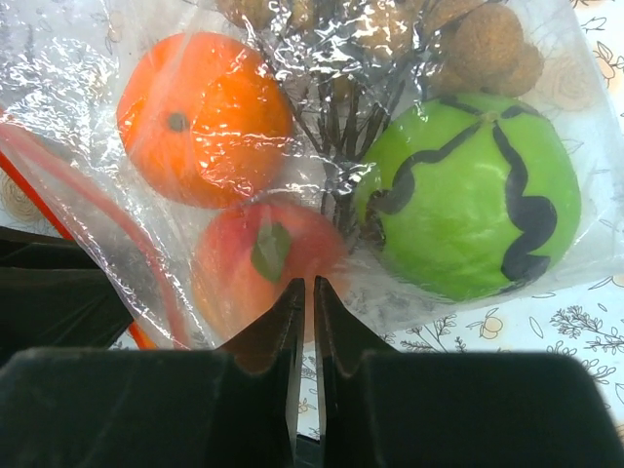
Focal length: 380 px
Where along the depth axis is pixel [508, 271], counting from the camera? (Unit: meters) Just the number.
0.127
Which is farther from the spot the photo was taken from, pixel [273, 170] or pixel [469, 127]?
pixel [273, 170]
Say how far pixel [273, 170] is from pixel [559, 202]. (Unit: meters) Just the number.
0.105
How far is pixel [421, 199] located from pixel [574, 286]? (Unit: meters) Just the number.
0.125
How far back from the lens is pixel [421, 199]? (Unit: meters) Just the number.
0.126
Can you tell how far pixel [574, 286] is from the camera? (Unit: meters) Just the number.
0.194
